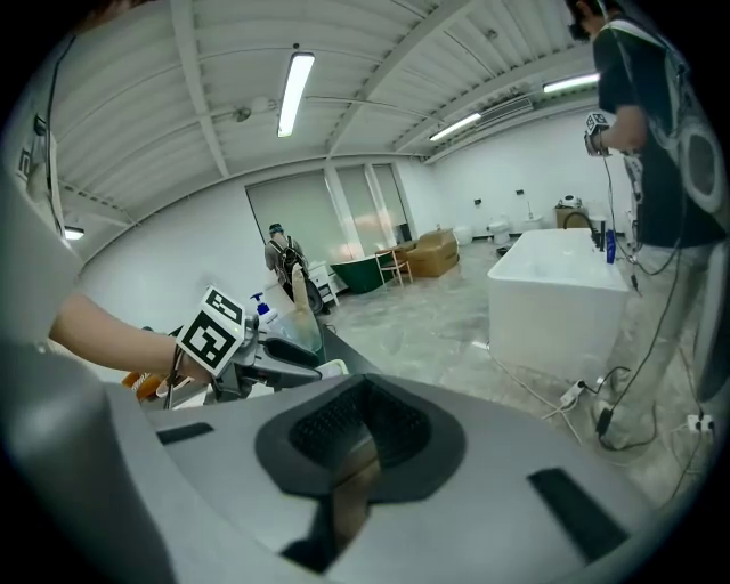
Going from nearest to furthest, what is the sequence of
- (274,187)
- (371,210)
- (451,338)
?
(451,338)
(274,187)
(371,210)

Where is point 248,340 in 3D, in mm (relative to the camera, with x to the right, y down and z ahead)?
(-164, 71, 203)

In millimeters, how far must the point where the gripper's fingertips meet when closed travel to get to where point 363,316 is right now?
1994

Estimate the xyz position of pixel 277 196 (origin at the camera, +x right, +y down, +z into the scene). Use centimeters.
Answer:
(-154.0, -157.2, 254.5)

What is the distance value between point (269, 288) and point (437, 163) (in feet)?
15.837

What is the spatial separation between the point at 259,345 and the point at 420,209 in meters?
4.408

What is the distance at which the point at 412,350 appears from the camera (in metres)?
1.279

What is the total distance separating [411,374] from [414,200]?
3902 mm

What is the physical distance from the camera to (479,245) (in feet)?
11.077

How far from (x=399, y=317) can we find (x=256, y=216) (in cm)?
270.9

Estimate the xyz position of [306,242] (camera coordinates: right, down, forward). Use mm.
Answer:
(-1082, -814, 2876)

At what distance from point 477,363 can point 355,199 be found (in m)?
3.357

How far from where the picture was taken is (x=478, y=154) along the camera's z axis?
2.874m

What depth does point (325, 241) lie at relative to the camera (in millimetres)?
3043

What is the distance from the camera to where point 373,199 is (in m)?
3.398

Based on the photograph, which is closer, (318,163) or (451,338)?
(451,338)

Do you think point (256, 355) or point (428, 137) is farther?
point (428, 137)

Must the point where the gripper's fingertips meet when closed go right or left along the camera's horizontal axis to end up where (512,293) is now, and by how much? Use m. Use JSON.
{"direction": "right", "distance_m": 0.764}

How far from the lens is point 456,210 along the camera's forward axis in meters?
3.958

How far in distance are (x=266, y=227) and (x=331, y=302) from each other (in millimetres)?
1664

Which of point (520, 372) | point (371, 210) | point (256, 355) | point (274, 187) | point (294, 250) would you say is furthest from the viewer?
point (371, 210)

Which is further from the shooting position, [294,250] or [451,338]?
[294,250]

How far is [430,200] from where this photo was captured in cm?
404.8

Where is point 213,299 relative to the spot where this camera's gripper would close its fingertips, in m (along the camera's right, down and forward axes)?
(-0.185, -0.040, 0.066)

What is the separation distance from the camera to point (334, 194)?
115.71 inches

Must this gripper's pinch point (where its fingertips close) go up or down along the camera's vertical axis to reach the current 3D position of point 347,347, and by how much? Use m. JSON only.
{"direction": "down", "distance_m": 0.073}

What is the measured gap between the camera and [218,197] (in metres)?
2.002
